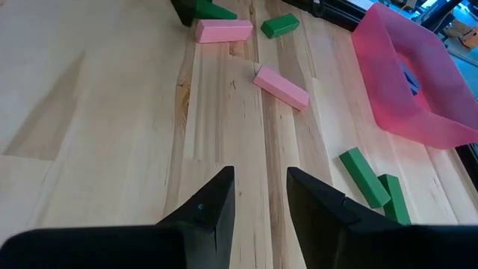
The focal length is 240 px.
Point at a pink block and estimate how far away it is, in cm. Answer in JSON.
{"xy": [281, 88], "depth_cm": 30.4}
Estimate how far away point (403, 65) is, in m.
0.499
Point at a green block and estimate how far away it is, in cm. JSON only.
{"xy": [377, 197], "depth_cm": 28.4}
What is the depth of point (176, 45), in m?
0.284
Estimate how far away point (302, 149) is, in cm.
29.1
